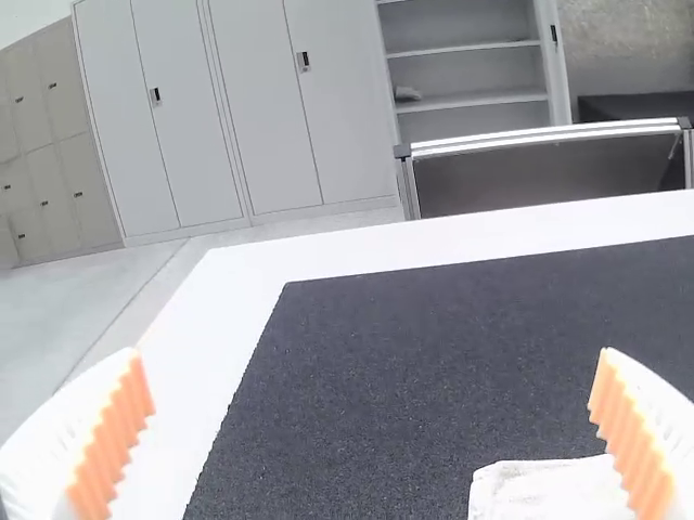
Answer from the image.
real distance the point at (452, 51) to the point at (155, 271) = 7.6 feet
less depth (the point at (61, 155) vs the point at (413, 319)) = The point at (413, 319)
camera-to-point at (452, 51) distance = 11.4 feet
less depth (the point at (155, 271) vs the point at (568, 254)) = The point at (568, 254)
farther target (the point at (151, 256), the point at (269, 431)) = The point at (151, 256)
